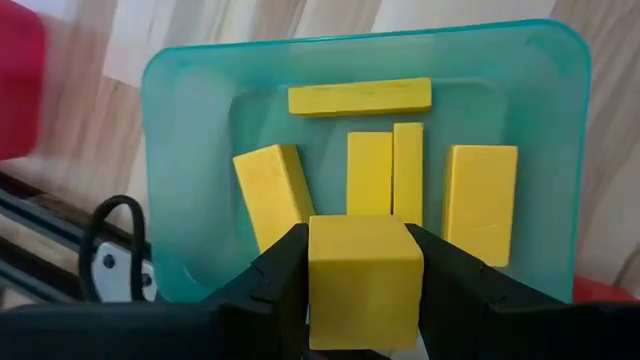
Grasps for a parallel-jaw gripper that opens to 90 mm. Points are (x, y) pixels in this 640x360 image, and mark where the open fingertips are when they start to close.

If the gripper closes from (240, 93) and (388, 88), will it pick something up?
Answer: No

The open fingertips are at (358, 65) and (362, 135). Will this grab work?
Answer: Yes

